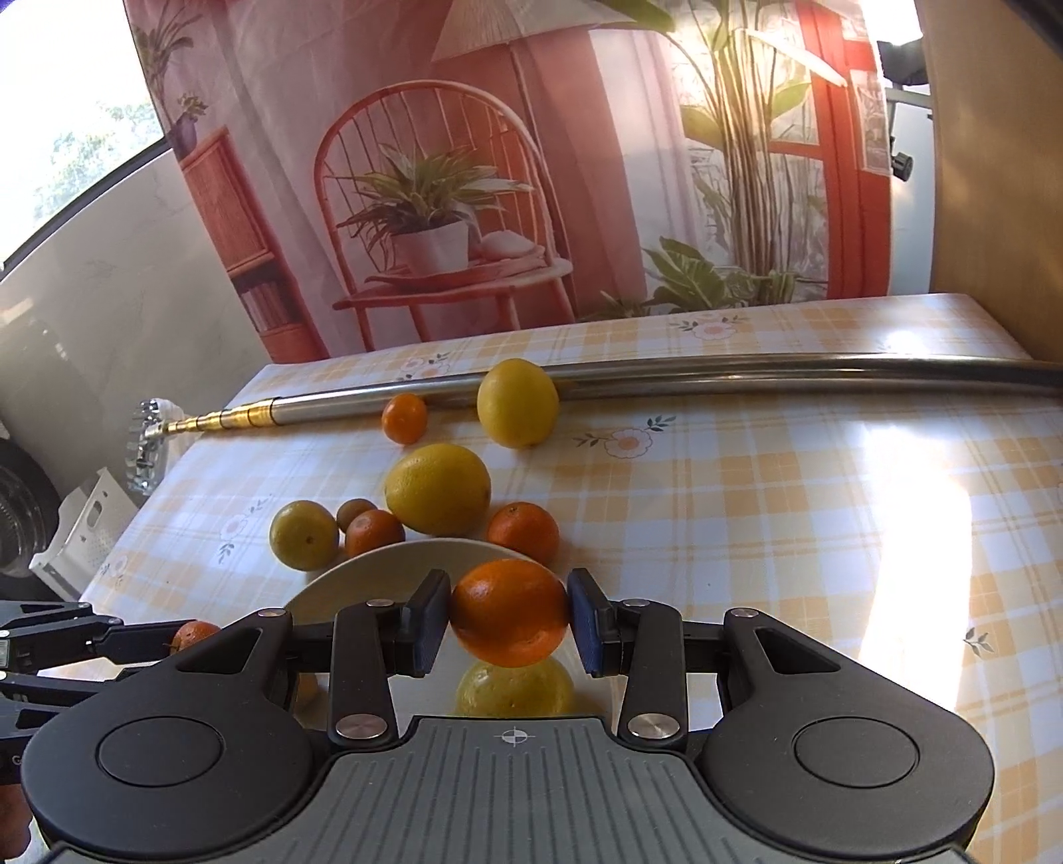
| 3D dist the rounder yellow citrus at pixel (540,688) to the yellow-green fruit at pixel (518,394) | 19.1 centimetres |
| closer to camera (the yellow-green fruit at pixel (518,394) vs the orange at pixel (507,607)) | the orange |
| grip width for the yellow-green fruit at pixel (518,394) | 5.5 centimetres |
| the rounder yellow citrus at pixel (540,688) z distance from camera | 16.9 centimetres |
